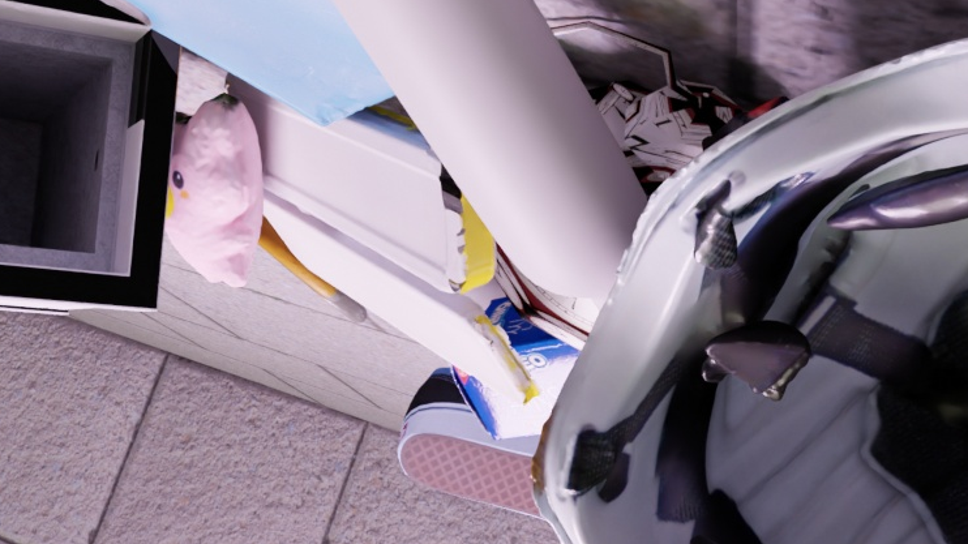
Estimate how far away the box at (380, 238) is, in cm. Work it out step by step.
Opposite edges: (229, 76), (530, 398)
True size ≈ 20.2 cm
Apparent size = √((530 - 229)² + (398 - 76)²) = 441 px
Focal length ≈ 1200 px
Distance = focal length × true size / apparent size = 1200 × 20.2 / 441 = 55.0 cm
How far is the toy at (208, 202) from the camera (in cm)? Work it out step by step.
Opposite edges: (225, 93), (211, 283)
True size ≈ 9.3 cm
Apparent size = √((225 - 211)² + (283 - 93)²) = 191 px
Distance = focal length × true size / apparent size = 1200 × 9.3 / 191 = 58.4 cm
